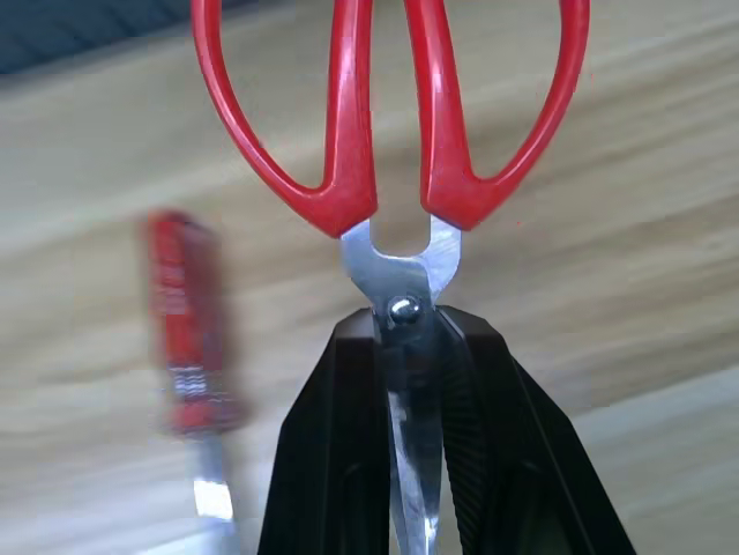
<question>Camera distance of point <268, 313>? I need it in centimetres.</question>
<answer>17.7</answer>
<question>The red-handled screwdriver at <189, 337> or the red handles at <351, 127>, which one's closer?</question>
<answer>red handles</answer>
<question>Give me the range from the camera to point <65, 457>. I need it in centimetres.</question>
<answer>16.7</answer>
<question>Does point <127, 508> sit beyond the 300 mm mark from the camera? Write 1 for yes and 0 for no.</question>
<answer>0</answer>
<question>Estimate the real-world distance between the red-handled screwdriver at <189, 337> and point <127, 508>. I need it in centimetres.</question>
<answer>6.3</answer>
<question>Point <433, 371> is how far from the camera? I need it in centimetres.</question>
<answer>9.0</answer>
